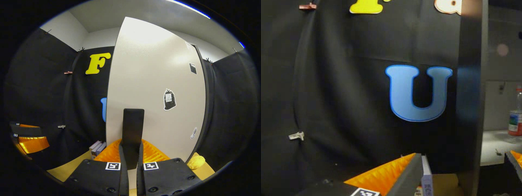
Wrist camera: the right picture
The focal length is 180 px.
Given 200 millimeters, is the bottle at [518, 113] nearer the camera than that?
No
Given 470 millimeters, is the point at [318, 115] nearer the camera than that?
No
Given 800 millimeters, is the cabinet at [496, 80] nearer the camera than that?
Yes
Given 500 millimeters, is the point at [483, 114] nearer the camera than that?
Yes
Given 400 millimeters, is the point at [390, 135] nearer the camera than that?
No
